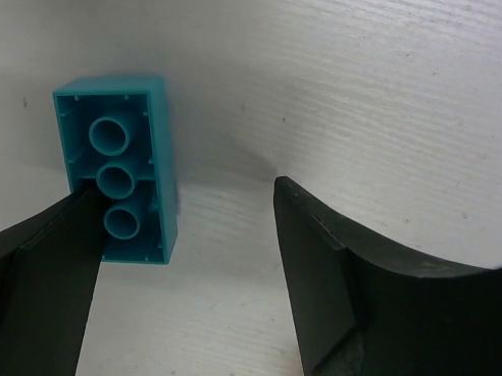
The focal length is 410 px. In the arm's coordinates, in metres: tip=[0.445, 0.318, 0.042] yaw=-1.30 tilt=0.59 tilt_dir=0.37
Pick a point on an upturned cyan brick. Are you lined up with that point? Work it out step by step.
Upturned cyan brick: at (116, 182)
Where the gripper would land: (193, 178)
Gap right in the picture ~ -0.023 m
Gap up in the picture ~ 0.007 m
Picture right, in the arm's axes = (cos(yaw), sin(yaw)) = (cos(-1.30), sin(-1.30)) = (0.267, -0.964)
Picture up, in the arm's axes = (-sin(yaw), cos(yaw)) = (0.964, 0.267)
Move = gap right * picture right + gap up * picture up = -0.023 * (0.267, -0.964) + 0.007 * (0.964, 0.267) = (0.001, 0.024) m
New position = tip + move = (0.445, 0.318) + (0.001, 0.024) = (0.446, 0.342) m
Length of the move = sqrt(0.001**2 + 0.024**2) = 0.024 m
Lined up (within 0.02 m)? 0.024 >= 0.02, so no
